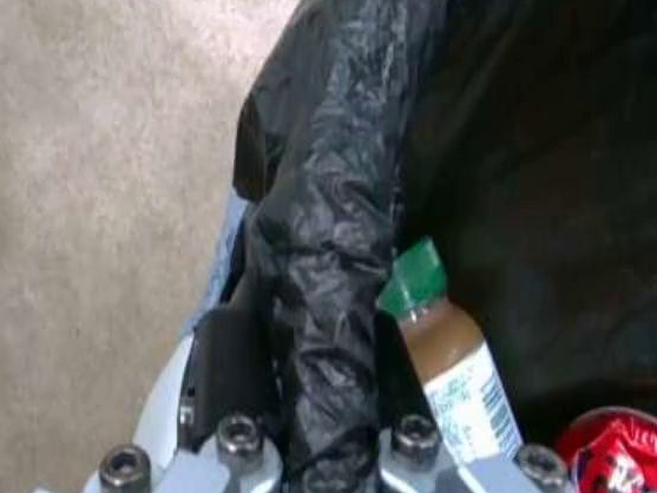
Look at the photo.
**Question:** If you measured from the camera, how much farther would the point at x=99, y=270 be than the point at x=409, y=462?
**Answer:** around 45.6 cm

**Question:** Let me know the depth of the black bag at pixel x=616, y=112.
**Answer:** around 20.4 cm

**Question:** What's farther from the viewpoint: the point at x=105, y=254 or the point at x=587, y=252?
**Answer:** the point at x=105, y=254

